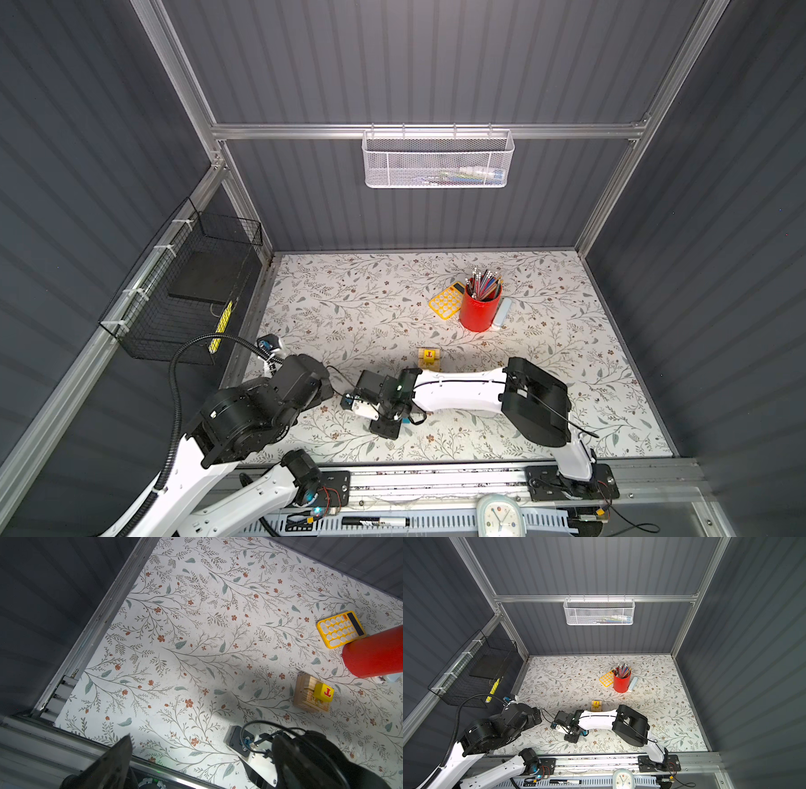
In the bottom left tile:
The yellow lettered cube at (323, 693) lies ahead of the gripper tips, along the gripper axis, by 19.1 cm.
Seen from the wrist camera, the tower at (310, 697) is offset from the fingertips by 25.8 cm to the right.
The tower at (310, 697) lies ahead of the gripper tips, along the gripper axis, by 19.7 cm.
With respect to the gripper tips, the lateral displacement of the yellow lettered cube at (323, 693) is 27.7 cm to the right.
